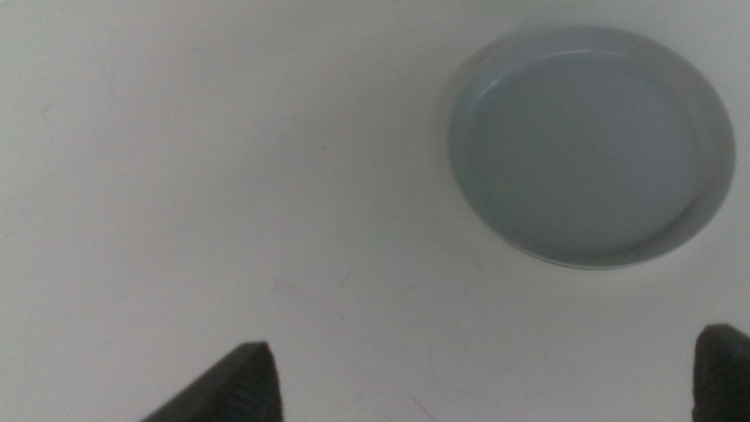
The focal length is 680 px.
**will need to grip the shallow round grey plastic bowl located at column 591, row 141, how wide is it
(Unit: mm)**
181 millimeters

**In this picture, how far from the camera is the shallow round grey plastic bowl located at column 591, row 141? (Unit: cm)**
45.2 centimeters

